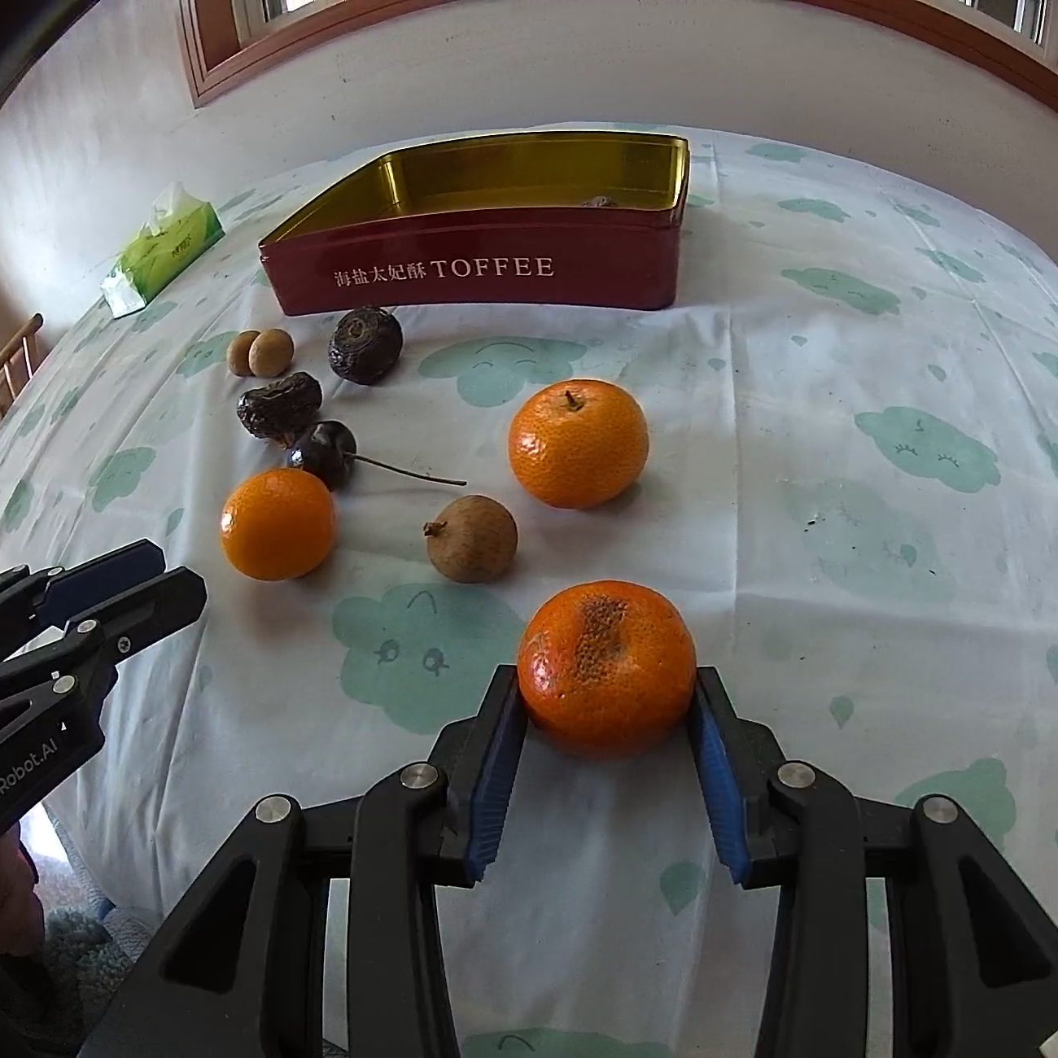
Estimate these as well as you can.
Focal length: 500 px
Measured in 3D, the distance from the wrinkled dark fruit at (366, 343) to the long stem at (324, 455) is 0.064 meters.
Measured in 3D, the distance from the red toffee tin at (478, 268) to the smooth orange at (277, 524) is 0.154 meters.
Measured in 3D, the distance from the stemmed mandarin at (578, 443) to the blemished mandarin at (606, 664) is 0.063 meters.
Seen from the camera, the stemmed mandarin at (578, 443) lies at a depth of 0.135 meters.
The span of the stemmed mandarin at (578, 443) from edge to edge is 0.041 meters.
The blemished mandarin at (606, 664) measures 0.039 meters across.
